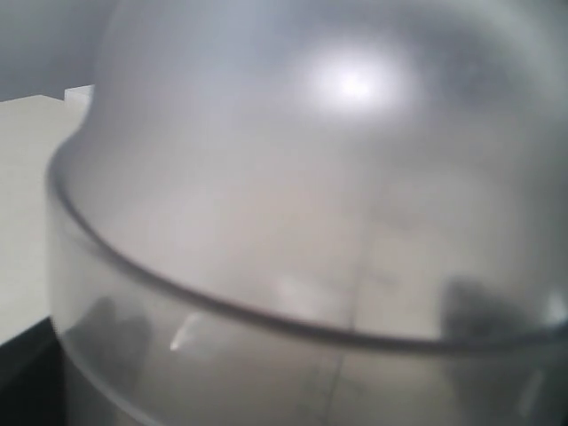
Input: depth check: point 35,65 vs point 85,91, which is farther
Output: point 35,65
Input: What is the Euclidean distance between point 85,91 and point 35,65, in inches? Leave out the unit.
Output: 25.3
